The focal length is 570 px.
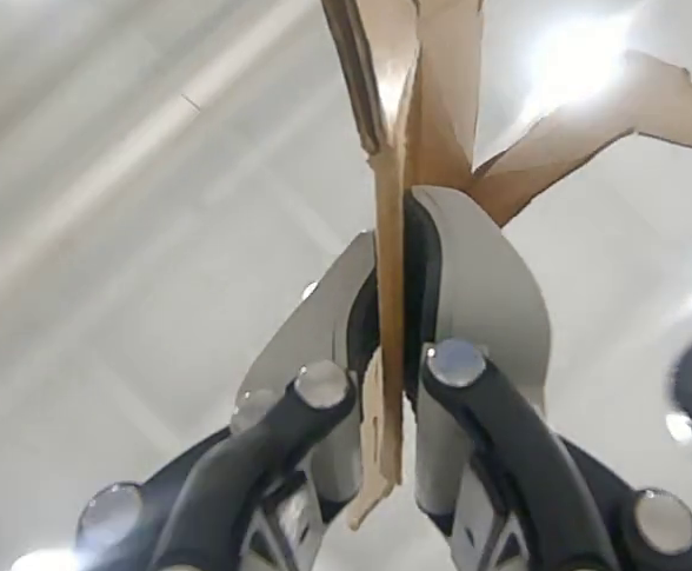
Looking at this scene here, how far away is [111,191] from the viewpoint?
371.8 cm

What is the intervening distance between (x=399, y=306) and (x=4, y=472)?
195.59 inches

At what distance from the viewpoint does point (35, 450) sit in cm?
421.3

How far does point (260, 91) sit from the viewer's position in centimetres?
383.0

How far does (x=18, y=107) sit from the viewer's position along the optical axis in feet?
12.089

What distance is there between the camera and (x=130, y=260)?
13.425ft

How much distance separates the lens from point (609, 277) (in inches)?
154.48

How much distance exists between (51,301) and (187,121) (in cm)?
168.9

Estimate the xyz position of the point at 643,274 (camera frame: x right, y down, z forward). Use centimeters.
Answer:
(213.3, -7.0, 389.4)

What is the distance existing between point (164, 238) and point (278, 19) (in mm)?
1707

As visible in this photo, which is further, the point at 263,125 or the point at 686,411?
the point at 263,125

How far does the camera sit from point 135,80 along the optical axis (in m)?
3.704

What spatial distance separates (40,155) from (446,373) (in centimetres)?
431.7

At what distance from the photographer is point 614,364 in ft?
13.074

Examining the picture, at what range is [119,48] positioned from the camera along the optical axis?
11.961ft

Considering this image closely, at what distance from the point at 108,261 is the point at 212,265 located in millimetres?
750

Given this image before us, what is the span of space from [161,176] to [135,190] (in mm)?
207

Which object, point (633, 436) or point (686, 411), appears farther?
point (633, 436)

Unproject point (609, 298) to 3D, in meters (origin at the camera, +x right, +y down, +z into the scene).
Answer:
(1.901, 0.095, 3.940)

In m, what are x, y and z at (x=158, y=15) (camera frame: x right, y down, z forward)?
(-1.203, -1.766, 3.612)
